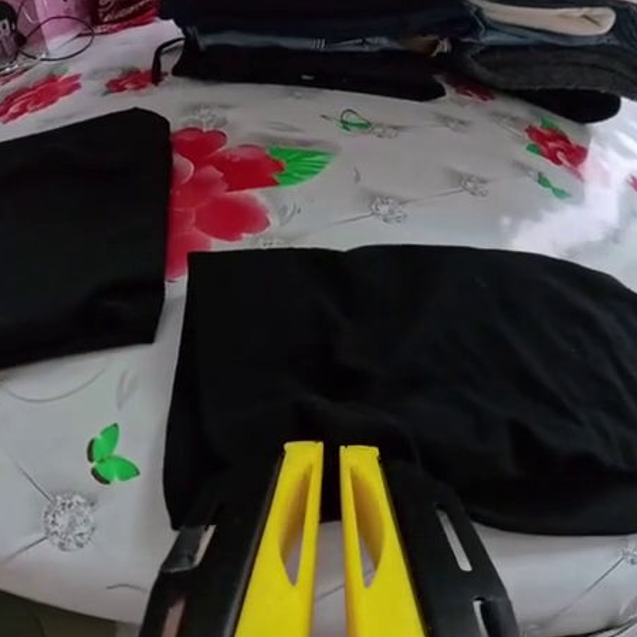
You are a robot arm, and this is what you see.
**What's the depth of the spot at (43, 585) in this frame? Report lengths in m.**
0.155 metres

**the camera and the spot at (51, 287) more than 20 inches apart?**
no

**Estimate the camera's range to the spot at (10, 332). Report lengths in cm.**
20.8 centimetres

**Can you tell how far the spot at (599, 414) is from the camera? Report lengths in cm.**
22.8 centimetres

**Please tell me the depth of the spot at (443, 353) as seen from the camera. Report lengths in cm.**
24.5 centimetres

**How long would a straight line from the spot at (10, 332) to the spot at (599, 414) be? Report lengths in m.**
0.385 metres

